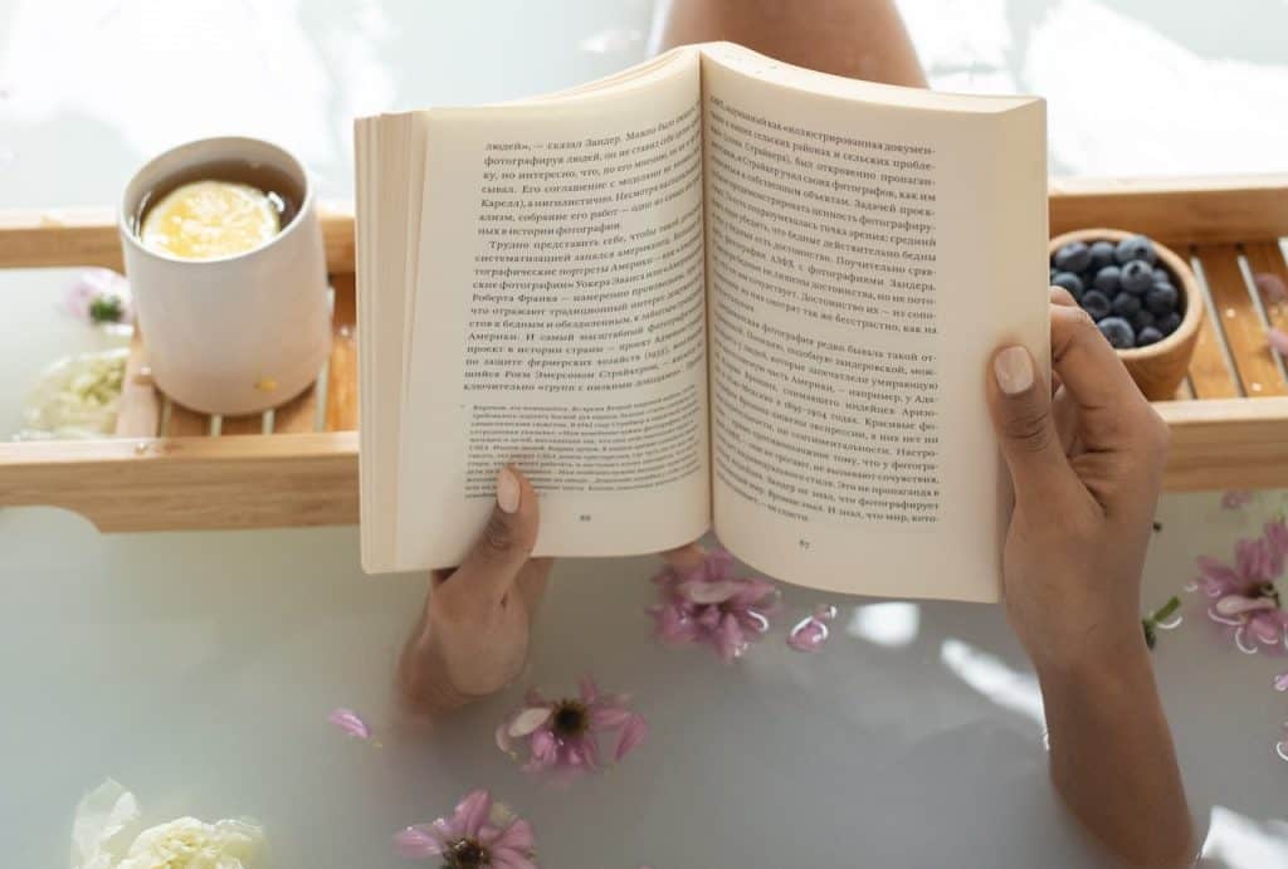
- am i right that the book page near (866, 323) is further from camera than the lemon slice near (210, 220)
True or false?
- False
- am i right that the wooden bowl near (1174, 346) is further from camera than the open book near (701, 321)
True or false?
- True
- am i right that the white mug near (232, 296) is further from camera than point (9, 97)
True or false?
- False
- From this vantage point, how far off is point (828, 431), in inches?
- 35.7 inches
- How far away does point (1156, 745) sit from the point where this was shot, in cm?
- 96.0 centimetres
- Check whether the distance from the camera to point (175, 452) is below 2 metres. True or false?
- True
